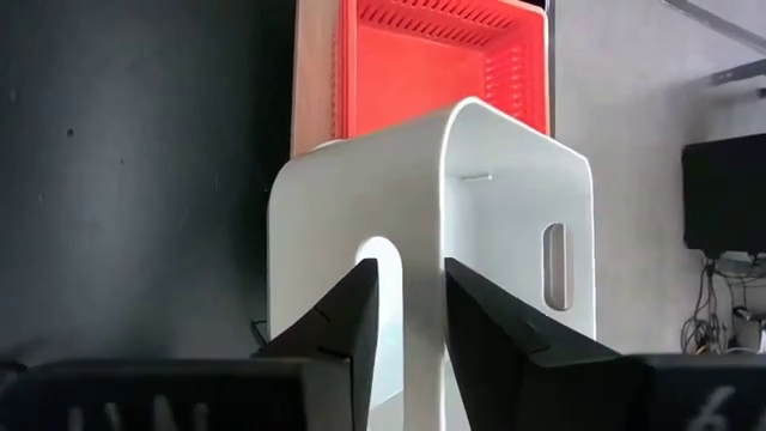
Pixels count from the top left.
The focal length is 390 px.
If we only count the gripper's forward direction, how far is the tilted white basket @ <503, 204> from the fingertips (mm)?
approximately 121 millimeters
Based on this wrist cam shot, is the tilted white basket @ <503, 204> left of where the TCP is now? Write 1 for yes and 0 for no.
0
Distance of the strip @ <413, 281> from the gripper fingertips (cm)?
approximately 0.6 centimeters
